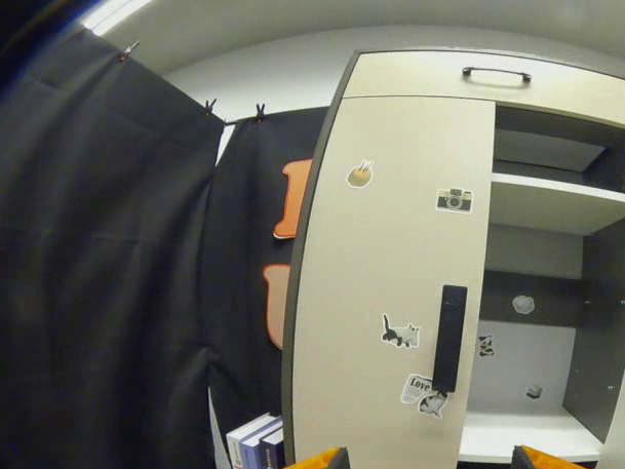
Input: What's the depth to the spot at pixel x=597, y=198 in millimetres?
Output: 349 millimetres
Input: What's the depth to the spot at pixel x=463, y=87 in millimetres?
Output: 460 millimetres
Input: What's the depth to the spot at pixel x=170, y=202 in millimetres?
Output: 1126 millimetres
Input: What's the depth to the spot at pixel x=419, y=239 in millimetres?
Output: 424 millimetres
